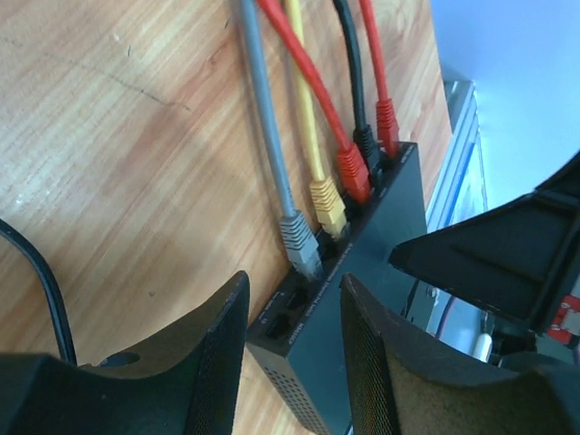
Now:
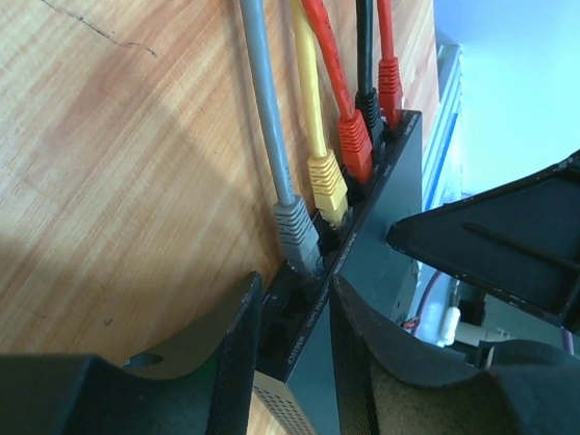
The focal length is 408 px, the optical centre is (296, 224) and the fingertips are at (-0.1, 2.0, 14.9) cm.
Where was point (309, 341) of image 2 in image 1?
[307, 328]
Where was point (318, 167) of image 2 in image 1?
[317, 188]
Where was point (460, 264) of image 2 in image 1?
[450, 280]
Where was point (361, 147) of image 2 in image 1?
[358, 173]
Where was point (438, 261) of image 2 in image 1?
[432, 278]
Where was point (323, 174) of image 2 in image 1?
[321, 194]
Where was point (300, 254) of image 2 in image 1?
[301, 258]
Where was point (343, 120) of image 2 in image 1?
[340, 151]
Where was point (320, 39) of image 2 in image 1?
[315, 90]
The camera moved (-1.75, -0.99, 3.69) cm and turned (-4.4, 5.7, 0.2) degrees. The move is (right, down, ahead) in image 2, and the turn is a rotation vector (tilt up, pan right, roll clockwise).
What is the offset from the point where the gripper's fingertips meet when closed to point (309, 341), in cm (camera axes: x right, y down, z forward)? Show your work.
In image 1: (307, 328)
Lens distortion: small
With the camera's turn undone = (307, 328) rotated by (4.4, -5.7, -0.2) degrees = (267, 295)
Disparity in y = 295 − 341 = -46 px
Pixels from centre = 295 − 224 = 71 px
Depth = (focal length × move down − pixels from centre × move ahead) / disparity = (408 × (-0.99) − 71 × 3.69) / (-46) = (-403.92 − 261.99) / (-46) = -665.91 / (-46) = 14.5 cm
Right of the camera = (x − centre x) × depth / focal length = (309 − 296) × 14.5 / 408 = 0.5 cm
Down from the camera = (y − centre y) × depth / focal length = (341 − 224) × 14.5 / 408 = 4.2 cm
From the fingertips = (right, down, depth) − fingertips = (0.5, 4.2, 14.5) − (-0.1, 2.0, 14.9) = (0.6, 2.2, -0.4) cm
Would the fingertips close on that exact spot? maybe
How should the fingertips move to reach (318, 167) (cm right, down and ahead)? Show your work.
In image 1: (317, 188)
Lens distortion: small
With the camera's turn undone = (317, 188) rotated by (4.4, -5.7, -0.2) degrees = (276, 156)
Disparity in x = 276 − 318 = -42 px
Pixels from centre = 276 − 296 = -20 px
Depth = (focal length × move right − pixels from centre × move ahead) / disparity = (408 × (-1.75) − (-20) × 3.69) / (-42) = (-714 − (-73.8)) / (-42) = -640.2 / (-42) = 15.2 cm
Right of the camera = (x − centre x) × depth / focal length = (318 − 296) × 15.2 / 408 = 0.8 cm
Down from the camera = (y − centre y) × depth / focal length = (167 − 224) × 15.2 / 408 = -2.1 cm
From the fingertips = (right, down, depth) − fingertips = (0.8, -2.1, 15.2) − (-0.1, 2.0, 14.9) = (0.9, -4.1, 0.3) cm
Would the fingertips close on that exact spot? no
